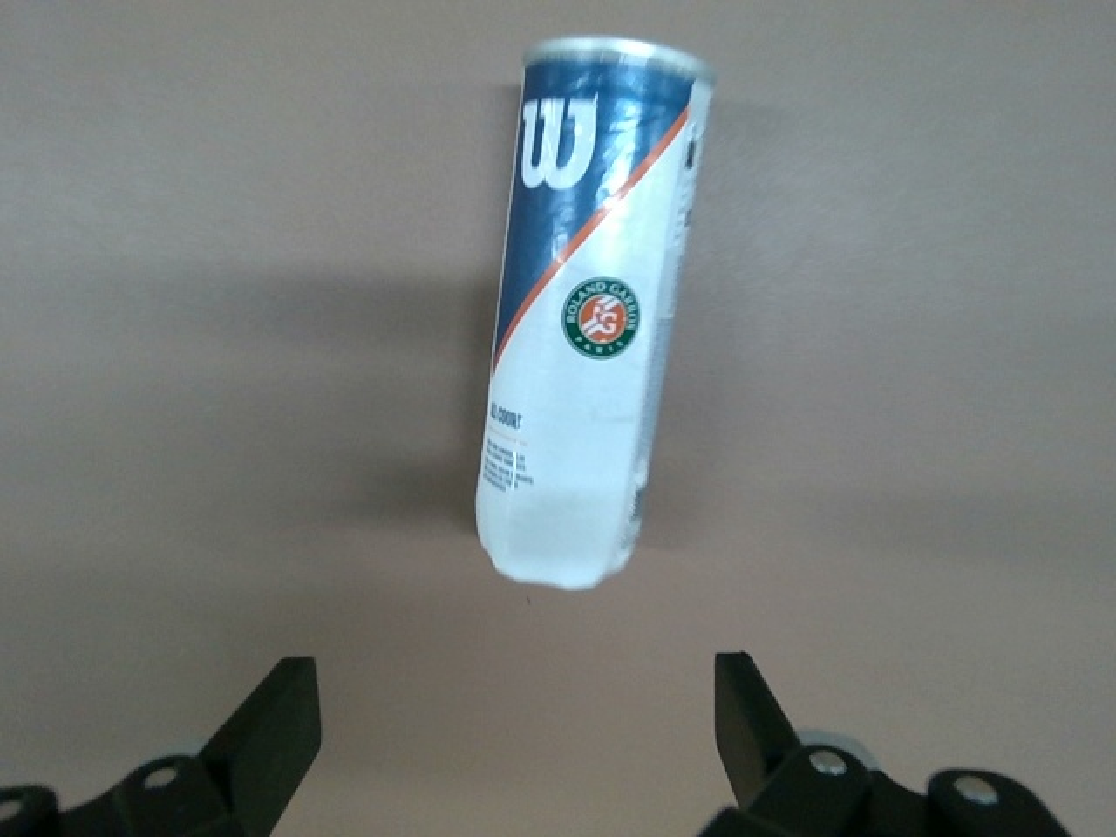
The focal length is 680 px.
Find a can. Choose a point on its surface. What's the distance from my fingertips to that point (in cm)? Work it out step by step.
Where the fingertips would meet: at (517, 667), depth ≈ 16.4 cm
Can: at (585, 332), depth ≈ 25.5 cm
Forward = object depth - fingertip depth = 25.5 - 16.4 = 9.1 cm
Right of the fingertips ≈ 2.0 cm
Down from the fingertips ≈ -9.3 cm
Straight-line distance = √(forward² + right² + down²) = √(9.1² + 2.0² + (-9.3)²) = 13.2 cm
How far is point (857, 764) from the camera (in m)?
0.103
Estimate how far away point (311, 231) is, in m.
0.317
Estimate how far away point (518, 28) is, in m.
0.290
